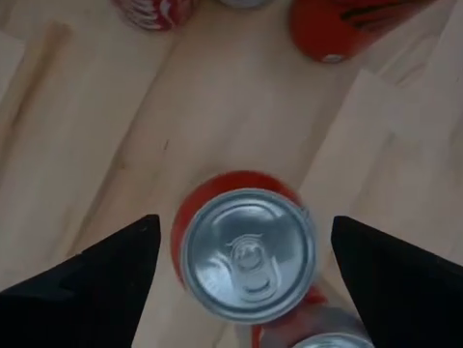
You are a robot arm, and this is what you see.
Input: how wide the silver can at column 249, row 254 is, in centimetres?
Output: 5.3 centimetres
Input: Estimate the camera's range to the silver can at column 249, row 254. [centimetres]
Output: Maybe 12.6 centimetres.
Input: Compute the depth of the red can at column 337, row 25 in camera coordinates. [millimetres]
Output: Roughly 186 millimetres.
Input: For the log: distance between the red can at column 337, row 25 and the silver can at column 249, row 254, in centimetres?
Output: Just about 14.7 centimetres.
